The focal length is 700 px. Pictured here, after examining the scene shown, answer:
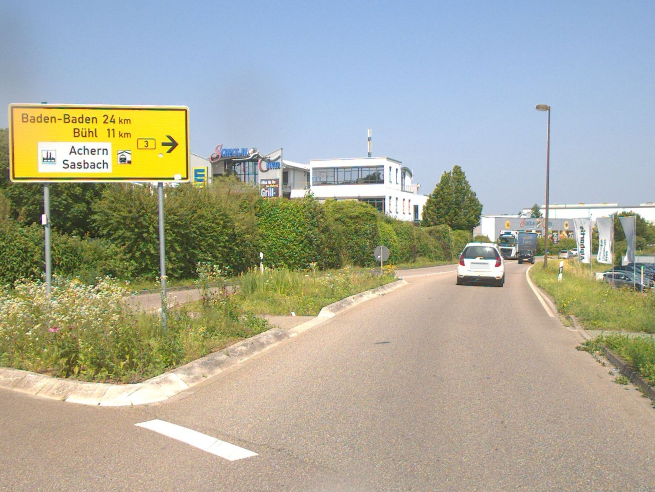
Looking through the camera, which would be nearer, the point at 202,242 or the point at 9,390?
the point at 9,390

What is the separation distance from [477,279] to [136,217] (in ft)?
43.6

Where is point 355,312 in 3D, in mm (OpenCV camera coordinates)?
(607, 1365, 15053)

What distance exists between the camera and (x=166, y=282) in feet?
80.7

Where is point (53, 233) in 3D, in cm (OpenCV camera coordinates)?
(-863, -38, 2259)

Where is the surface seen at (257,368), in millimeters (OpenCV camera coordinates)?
(-871, 1466, 8849)

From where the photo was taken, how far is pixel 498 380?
7.87 metres

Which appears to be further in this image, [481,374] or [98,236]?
[98,236]

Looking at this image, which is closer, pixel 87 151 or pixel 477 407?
pixel 477 407

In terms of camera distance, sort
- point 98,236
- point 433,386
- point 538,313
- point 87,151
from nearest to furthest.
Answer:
point 433,386
point 87,151
point 538,313
point 98,236

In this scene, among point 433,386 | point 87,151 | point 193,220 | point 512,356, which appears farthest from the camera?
point 193,220

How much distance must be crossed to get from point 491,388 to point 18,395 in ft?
16.4

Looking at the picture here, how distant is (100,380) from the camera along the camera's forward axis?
24.8 ft

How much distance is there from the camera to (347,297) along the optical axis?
1709 cm

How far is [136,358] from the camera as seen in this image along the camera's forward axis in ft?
27.5

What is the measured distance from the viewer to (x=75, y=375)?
795 centimetres

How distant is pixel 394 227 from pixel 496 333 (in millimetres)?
37870

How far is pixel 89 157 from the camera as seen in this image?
10760 millimetres

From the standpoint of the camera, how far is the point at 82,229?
2549 cm

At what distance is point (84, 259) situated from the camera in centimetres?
2291

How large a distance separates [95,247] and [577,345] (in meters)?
17.3

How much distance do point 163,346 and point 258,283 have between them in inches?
354

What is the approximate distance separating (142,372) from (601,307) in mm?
9883
